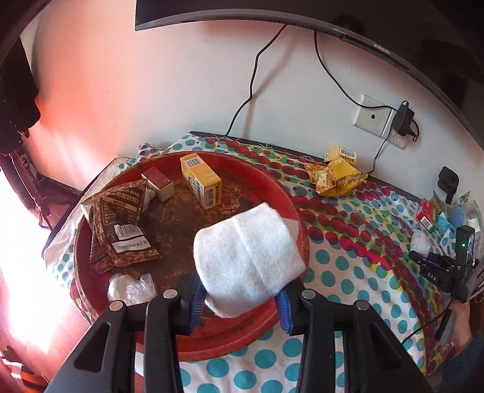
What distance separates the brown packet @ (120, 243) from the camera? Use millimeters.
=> 177 mm
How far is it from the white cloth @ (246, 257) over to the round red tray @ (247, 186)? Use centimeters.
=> 24.5 cm
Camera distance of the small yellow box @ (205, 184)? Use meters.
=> 0.250 m
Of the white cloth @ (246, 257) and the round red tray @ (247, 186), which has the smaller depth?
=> The white cloth
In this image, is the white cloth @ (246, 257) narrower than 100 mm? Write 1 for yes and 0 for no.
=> 1
